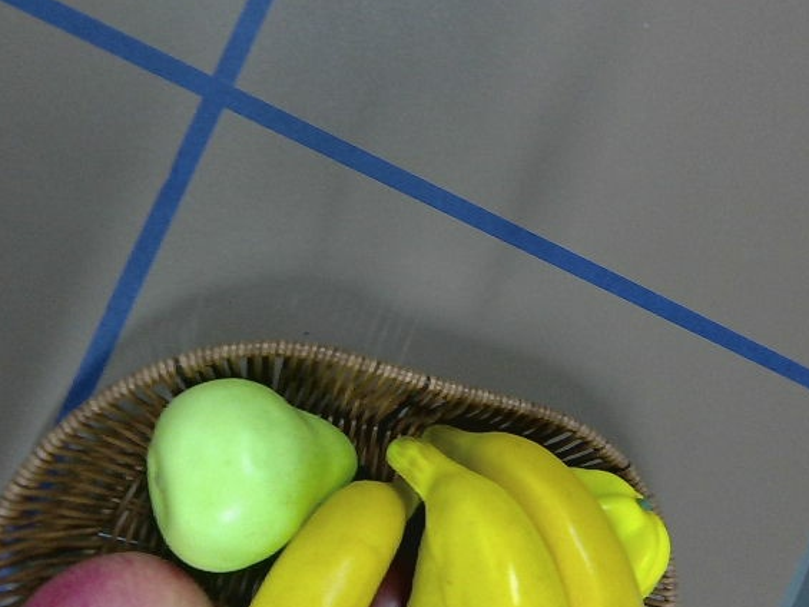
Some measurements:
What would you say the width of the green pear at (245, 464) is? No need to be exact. It's about 7 centimetres across.
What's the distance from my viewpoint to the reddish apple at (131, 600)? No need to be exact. The reddish apple at (131, 600) sits about 23 centimetres away.
